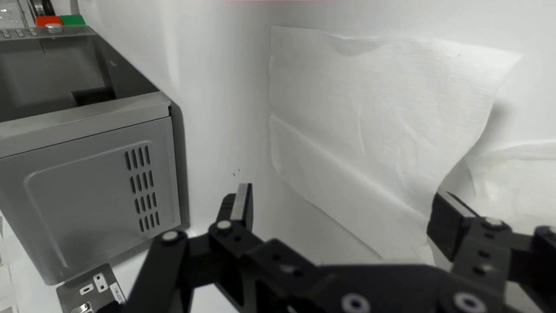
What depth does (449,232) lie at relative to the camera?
0.431 ft

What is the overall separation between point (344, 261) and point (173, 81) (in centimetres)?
36.5

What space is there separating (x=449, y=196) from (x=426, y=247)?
8.0 cm

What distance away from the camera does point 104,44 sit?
623 mm

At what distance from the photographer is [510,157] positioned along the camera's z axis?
157 millimetres

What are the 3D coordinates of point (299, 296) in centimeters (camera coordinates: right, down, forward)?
(0.6, 3.5, 7.4)

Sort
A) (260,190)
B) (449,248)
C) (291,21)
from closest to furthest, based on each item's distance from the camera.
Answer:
(449,248) < (291,21) < (260,190)

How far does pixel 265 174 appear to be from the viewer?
0.357m

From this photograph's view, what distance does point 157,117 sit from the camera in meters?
0.461

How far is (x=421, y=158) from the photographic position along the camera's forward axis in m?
0.190

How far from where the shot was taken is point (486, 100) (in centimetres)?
15.7

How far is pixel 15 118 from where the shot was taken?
14.77 inches

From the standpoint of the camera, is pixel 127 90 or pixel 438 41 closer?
pixel 438 41

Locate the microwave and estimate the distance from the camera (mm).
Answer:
[98, 191], 456 mm

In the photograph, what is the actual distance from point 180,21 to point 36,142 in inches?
9.27

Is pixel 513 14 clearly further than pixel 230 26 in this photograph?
No

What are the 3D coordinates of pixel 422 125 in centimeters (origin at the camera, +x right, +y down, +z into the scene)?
(9.3, -1.9, 18.6)

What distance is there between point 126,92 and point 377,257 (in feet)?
1.408
